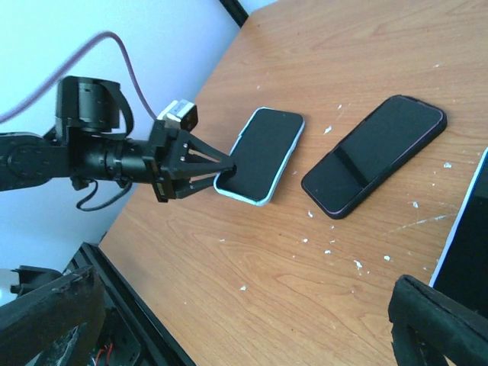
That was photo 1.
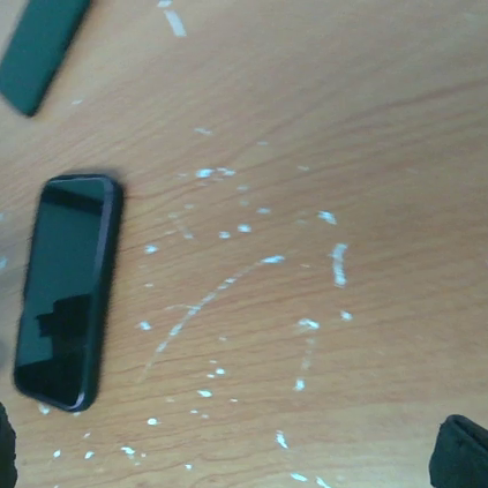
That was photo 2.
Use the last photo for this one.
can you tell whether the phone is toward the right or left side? Left.
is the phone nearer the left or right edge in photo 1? Right.
